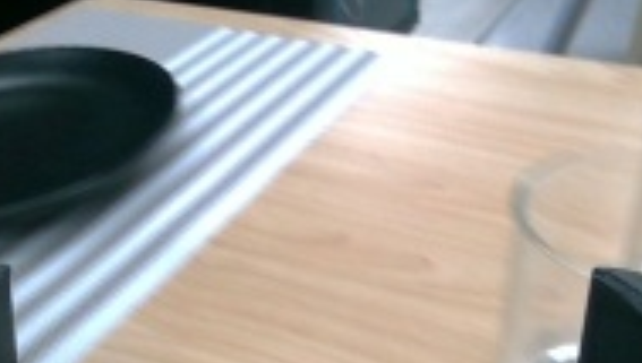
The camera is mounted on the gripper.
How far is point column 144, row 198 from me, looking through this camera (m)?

0.39 m

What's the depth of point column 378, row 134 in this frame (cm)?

44 cm

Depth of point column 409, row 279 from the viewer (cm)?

33 cm

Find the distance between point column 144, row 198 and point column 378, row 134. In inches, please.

6 in

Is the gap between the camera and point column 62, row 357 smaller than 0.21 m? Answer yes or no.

no

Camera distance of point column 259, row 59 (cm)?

54 cm

